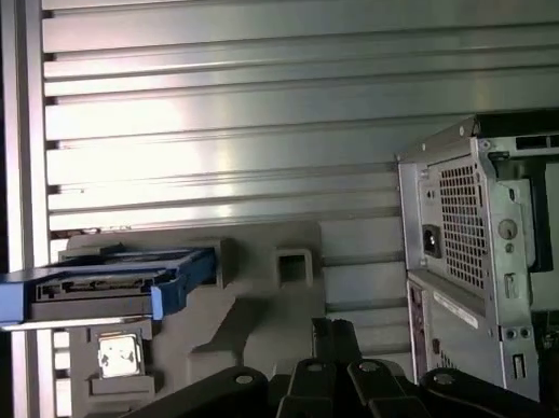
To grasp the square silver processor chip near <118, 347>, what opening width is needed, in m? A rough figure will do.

About 0.03 metres

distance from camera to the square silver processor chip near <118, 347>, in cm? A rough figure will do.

About 34 centimetres

